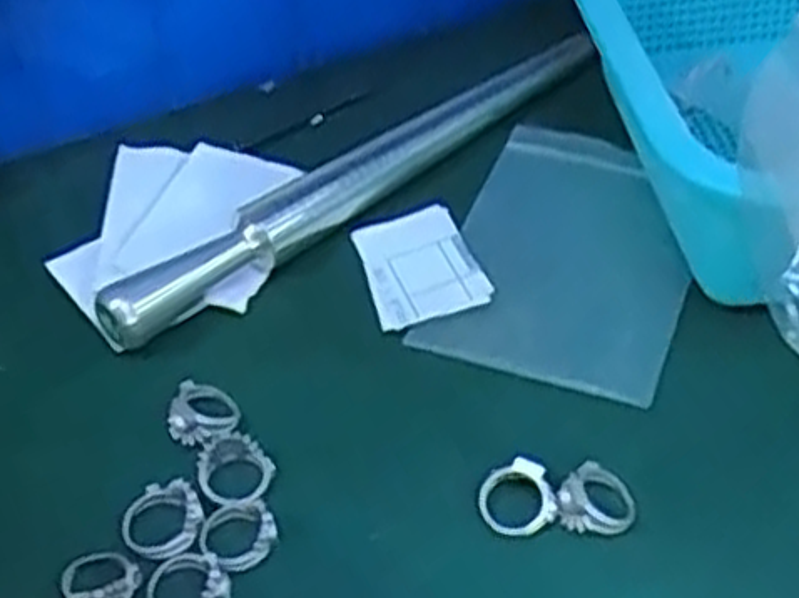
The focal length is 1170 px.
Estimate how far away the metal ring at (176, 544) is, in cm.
33.9
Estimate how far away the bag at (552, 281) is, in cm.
41.1
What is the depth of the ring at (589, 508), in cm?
33.2
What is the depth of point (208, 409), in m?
0.360
